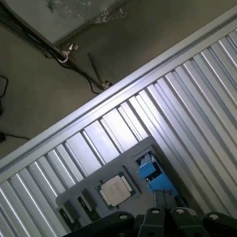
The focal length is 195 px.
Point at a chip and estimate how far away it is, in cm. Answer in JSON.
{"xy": [115, 190], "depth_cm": 32.5}
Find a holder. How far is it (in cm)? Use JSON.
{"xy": [130, 154], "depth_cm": 34.3}
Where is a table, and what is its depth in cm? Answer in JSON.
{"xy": [227, 98], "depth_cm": 35.3}
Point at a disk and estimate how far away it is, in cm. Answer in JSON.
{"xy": [149, 170], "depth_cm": 18.6}
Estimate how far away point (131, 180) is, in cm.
32.9
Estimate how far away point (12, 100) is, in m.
1.194
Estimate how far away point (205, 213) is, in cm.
34.2
